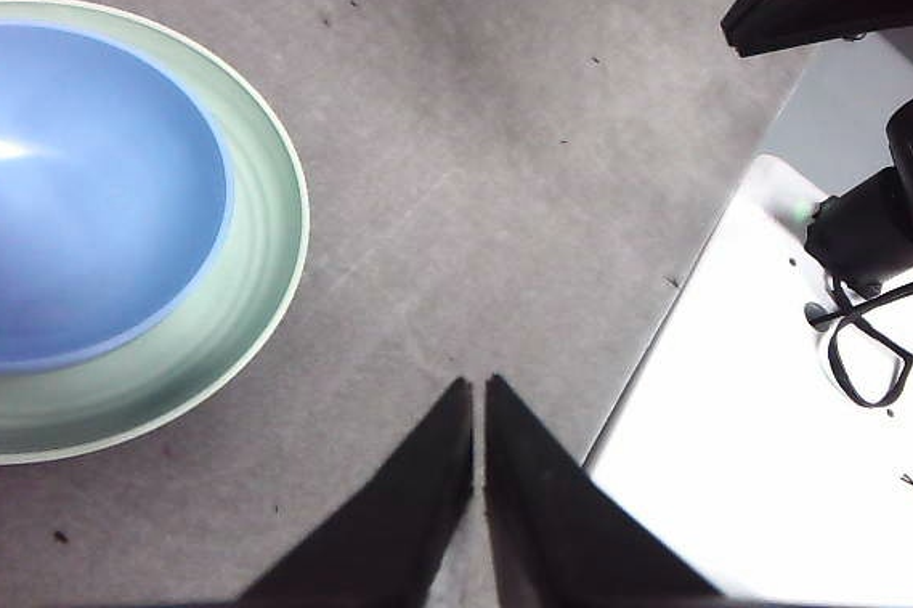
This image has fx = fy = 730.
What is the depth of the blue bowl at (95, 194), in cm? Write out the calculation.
Physical size ≈ 12.9 cm
Edge pixels: (93, 37), (93, 355)
Size in the image = 355 − 37 = 318 px
Distance = focal length × physical size / size in the image = 730 × 12.9 / 318 = 29.6 cm
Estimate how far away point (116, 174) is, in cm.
32.0
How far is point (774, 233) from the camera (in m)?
0.483
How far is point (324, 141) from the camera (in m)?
0.375
